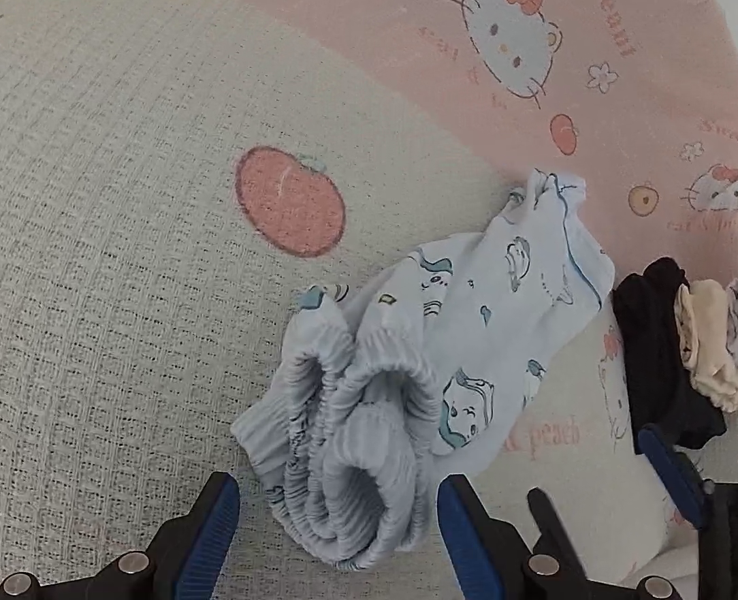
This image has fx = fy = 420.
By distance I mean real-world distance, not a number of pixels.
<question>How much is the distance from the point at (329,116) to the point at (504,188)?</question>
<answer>0.175 metres</answer>
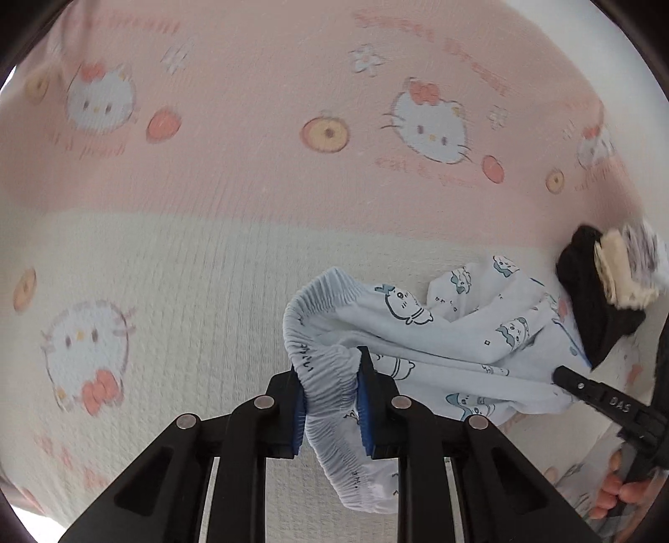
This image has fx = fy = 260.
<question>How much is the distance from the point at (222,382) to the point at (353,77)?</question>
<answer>0.431 metres</answer>
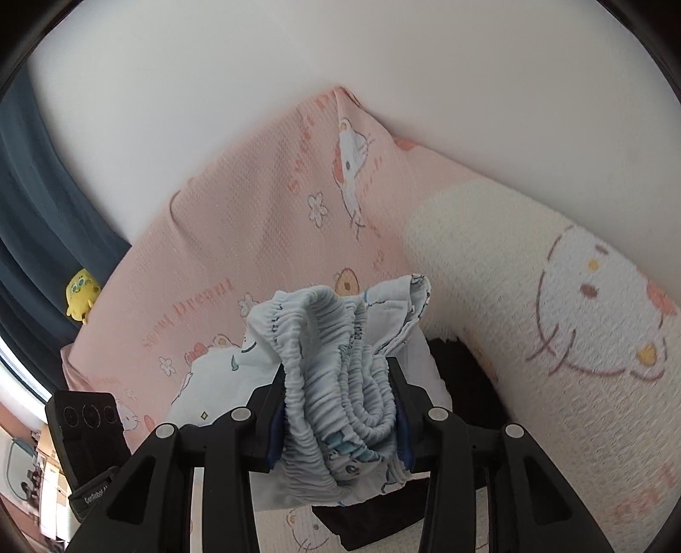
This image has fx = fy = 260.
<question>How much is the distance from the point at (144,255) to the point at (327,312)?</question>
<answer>0.571 metres</answer>
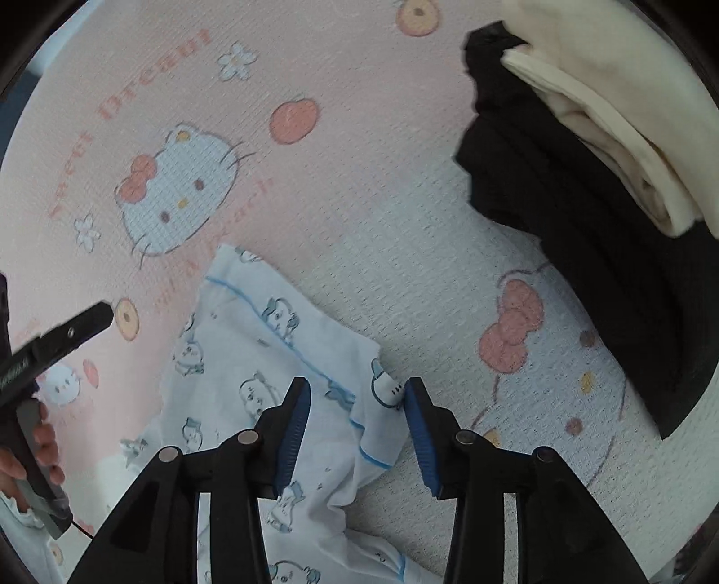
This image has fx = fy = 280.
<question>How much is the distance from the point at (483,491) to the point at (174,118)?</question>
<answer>0.369 metres</answer>
